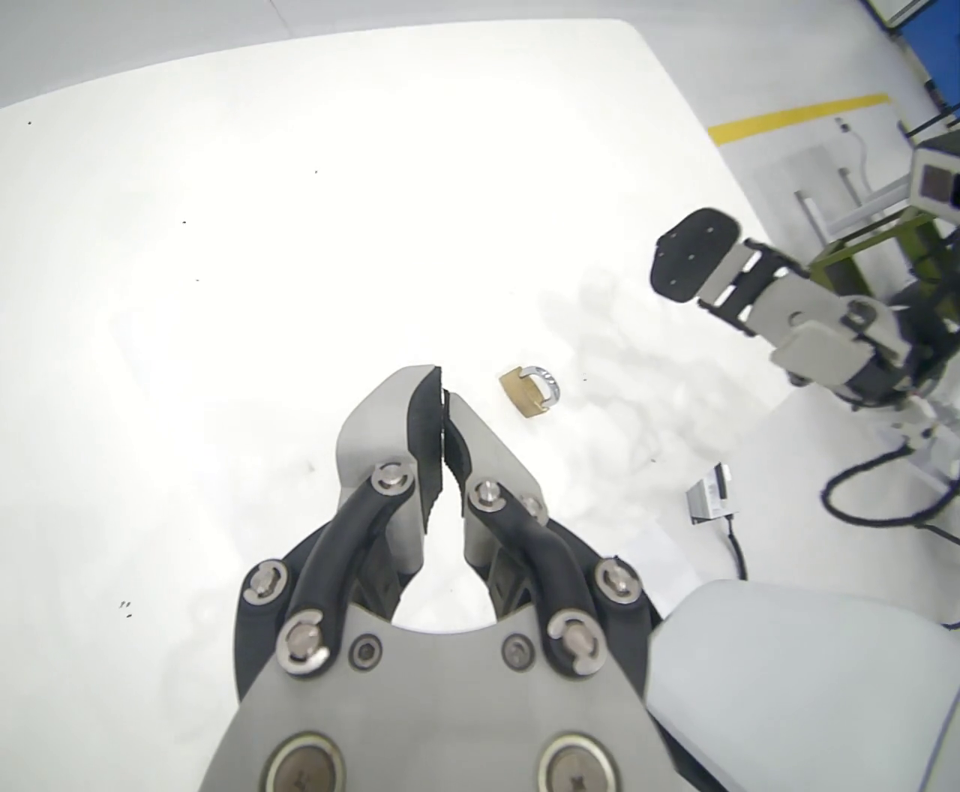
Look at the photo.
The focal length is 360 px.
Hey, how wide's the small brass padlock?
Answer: 0.04 m
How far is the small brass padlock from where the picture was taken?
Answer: 0.32 m
